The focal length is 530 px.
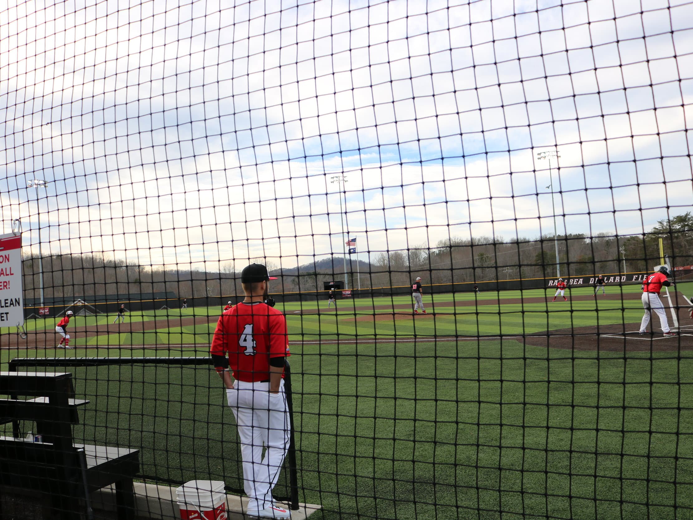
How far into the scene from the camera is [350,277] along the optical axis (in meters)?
5.00

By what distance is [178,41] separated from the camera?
3.73 meters

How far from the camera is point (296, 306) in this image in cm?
3471

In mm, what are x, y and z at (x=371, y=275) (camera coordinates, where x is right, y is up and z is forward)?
(157, -102, 3362)

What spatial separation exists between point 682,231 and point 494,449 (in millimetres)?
2912

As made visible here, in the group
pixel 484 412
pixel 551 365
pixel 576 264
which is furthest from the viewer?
pixel 551 365

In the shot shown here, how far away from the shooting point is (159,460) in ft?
15.8

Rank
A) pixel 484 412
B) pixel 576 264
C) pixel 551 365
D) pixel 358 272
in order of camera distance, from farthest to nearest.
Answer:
pixel 551 365
pixel 484 412
pixel 358 272
pixel 576 264

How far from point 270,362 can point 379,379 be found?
545 centimetres

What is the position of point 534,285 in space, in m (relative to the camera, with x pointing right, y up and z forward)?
(13.40, -1.82, 37.42)

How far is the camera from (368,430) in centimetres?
550

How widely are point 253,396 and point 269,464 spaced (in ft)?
1.49

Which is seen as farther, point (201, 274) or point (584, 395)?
point (584, 395)

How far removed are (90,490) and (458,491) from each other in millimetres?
2425

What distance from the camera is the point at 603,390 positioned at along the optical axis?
22.5 feet

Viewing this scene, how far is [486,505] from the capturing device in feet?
11.5

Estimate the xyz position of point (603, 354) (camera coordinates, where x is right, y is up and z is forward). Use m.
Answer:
(4.65, -1.71, 9.49)

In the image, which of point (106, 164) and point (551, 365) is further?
point (551, 365)

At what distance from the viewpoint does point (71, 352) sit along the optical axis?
1605 centimetres

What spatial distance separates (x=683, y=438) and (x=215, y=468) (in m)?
4.04

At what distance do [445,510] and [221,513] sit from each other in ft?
4.76

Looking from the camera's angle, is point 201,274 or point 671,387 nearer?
point 201,274

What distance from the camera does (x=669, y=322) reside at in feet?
42.2
